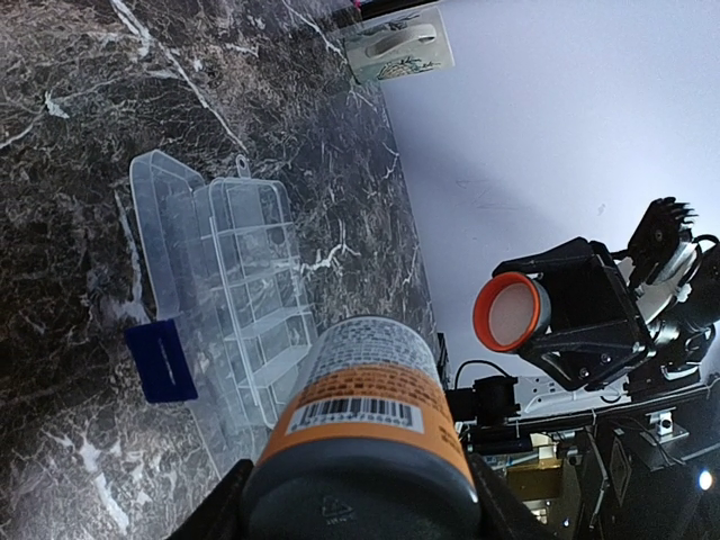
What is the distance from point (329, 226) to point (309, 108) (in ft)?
0.360

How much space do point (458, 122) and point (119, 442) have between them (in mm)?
756

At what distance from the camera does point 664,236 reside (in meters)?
0.175

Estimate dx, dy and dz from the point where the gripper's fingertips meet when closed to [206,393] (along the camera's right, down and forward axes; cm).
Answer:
(-6.8, 0.1, 6.9)

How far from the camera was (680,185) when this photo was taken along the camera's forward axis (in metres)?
0.594

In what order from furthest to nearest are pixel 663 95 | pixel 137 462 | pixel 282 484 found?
pixel 663 95
pixel 137 462
pixel 282 484

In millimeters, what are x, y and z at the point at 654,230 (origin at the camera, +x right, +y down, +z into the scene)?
(184, -25, 183)

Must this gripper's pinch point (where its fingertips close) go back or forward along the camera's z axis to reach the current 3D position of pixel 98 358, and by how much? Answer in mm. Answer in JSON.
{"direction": "forward", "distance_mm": 21}

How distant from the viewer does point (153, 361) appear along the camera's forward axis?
10.2 centimetres

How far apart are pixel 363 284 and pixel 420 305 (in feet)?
0.943

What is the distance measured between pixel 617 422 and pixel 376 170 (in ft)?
2.899

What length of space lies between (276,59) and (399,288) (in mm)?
348

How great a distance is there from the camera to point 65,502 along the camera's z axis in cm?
8.5

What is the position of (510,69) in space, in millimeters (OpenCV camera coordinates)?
(315, -397, 645)

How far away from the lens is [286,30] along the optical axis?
11.80 inches

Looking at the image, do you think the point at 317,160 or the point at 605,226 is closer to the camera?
the point at 317,160

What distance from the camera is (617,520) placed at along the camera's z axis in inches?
26.70

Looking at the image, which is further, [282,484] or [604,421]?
[604,421]

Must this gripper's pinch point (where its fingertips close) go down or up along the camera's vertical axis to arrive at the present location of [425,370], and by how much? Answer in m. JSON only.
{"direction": "up", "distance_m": 0.026}

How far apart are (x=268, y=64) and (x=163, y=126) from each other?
0.456 feet

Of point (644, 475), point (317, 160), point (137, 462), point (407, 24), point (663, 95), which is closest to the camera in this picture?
point (137, 462)

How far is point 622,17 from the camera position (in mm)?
528

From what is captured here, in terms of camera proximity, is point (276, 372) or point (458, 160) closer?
point (276, 372)

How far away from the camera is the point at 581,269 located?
249mm

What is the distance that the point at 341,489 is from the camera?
6.2cm

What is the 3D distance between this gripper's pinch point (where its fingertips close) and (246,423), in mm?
109

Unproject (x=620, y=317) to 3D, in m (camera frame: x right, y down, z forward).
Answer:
(0.181, 0.031, 0.214)
